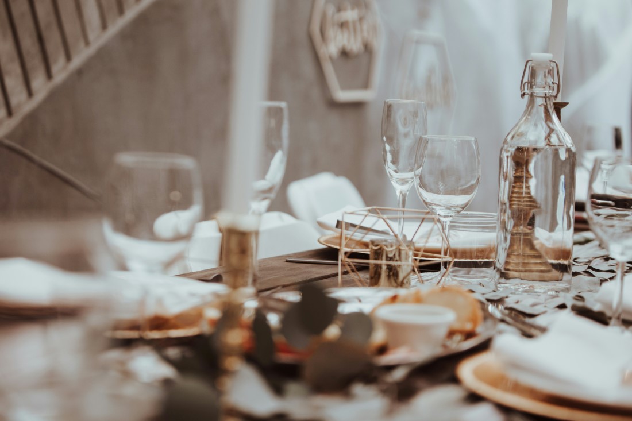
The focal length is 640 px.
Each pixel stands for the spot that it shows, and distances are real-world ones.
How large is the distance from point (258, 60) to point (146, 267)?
26cm

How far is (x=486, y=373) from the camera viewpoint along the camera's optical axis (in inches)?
21.8

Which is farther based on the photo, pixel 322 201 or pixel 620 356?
pixel 322 201

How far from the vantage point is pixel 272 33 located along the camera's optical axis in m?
3.58

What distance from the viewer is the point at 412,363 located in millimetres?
542

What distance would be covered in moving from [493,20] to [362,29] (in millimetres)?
1934

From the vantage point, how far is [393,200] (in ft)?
16.1

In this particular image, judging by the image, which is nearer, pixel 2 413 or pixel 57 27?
pixel 2 413

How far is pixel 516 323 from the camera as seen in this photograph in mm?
735

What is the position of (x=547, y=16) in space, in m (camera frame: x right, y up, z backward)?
(2.18, 1.83, -6.04)

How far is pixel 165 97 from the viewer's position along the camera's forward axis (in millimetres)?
2963

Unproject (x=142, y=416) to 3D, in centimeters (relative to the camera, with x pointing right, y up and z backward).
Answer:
(-11, -13, -40)

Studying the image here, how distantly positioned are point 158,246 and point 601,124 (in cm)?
229

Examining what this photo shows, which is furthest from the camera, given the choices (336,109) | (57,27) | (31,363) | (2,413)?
(336,109)

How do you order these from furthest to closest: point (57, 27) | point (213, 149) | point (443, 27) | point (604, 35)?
point (604, 35) → point (443, 27) → point (213, 149) → point (57, 27)

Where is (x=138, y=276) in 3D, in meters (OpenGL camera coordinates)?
(-0.25, -0.09, -0.89)

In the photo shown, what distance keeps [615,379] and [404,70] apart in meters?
4.37

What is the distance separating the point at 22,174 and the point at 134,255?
204cm

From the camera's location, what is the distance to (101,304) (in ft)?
1.41

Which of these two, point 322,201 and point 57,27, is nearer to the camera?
point 322,201

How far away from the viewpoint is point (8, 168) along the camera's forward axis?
237 centimetres

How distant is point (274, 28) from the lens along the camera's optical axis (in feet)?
11.8

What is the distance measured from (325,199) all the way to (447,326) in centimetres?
144
